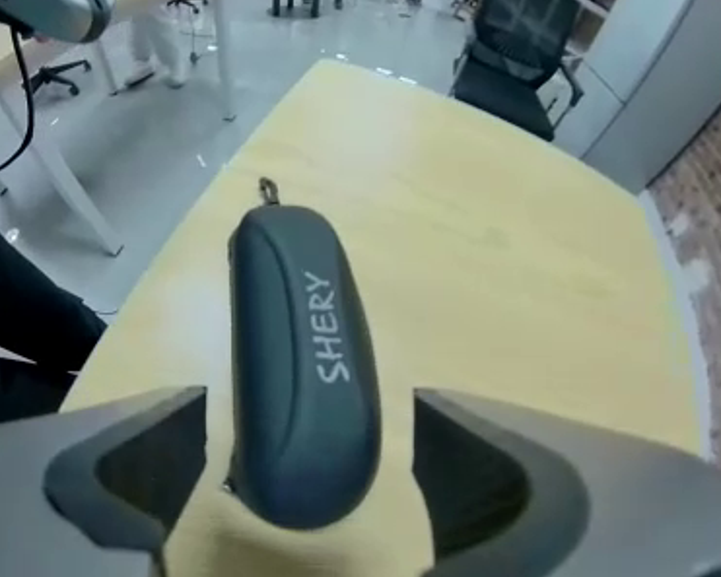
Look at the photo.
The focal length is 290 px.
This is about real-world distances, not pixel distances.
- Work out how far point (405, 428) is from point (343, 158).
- ~0.22m
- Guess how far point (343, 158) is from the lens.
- ~0.25m
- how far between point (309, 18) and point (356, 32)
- ~0.48m
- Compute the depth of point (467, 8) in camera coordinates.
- ~3.08m
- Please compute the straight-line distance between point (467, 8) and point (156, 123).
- ~4.59m
